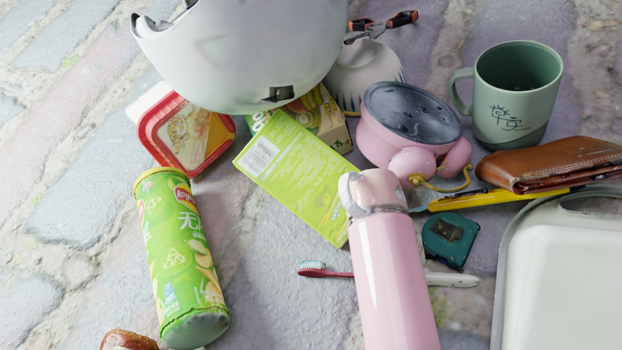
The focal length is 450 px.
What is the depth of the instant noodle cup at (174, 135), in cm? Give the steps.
Edge pixels: (148, 90), (212, 162)
Actual size ~ 13.5 cm
Apparent size = sqrt((212 - 148)**2 + (162 - 90)**2) = 96 px
Distance = focal length * actual size / apparent size = 450 * 13.5 / 96 = 63.3 cm
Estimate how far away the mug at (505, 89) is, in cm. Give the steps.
Edge pixels: (448, 84), (560, 84)
Actual size ~ 12.6 cm
Apparent size = 560 - 448 = 112 px
Distance = focal length * actual size / apparent size = 450 * 12.6 / 112 = 50.6 cm
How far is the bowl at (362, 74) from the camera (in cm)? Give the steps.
Edge pixels: (331, 95), (392, 50)
Actual size ~ 10.6 cm
Apparent size = sqrt((392 - 331)**2 + (95 - 50)**2) = 76 px
Distance = focal length * actual size / apparent size = 450 * 10.6 / 76 = 62.8 cm
